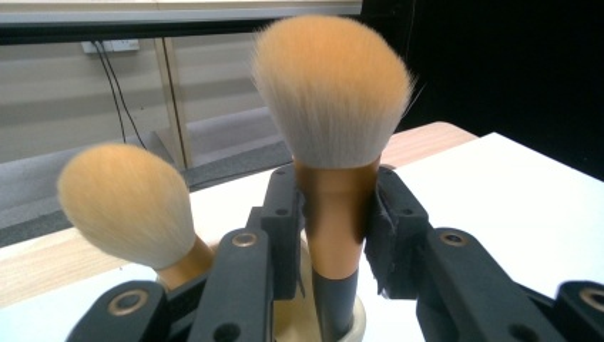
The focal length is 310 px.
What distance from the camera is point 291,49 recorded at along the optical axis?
0.068m

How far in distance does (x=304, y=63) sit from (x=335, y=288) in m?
0.077

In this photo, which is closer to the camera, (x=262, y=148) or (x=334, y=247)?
(x=334, y=247)

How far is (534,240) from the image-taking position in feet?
1.103

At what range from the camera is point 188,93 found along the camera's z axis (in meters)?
1.334

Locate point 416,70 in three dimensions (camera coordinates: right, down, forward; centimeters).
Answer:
(49.6, -43.8, 134.0)

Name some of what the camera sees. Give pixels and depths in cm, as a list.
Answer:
- brush [335,128]: 7.2 cm

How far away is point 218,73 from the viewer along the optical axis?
1.366 metres

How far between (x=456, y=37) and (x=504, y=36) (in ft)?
0.555

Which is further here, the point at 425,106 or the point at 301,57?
the point at 425,106

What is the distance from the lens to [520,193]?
1.333ft

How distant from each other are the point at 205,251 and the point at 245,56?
1396mm

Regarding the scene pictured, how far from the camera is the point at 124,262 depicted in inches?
11.44

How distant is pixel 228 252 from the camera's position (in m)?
0.065

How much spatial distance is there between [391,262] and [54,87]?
1.316m

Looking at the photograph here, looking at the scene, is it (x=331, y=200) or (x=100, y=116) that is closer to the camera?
(x=331, y=200)

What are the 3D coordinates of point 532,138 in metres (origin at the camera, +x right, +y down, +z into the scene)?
(0.805, -0.113, 1.076)

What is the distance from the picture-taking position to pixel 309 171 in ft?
0.274
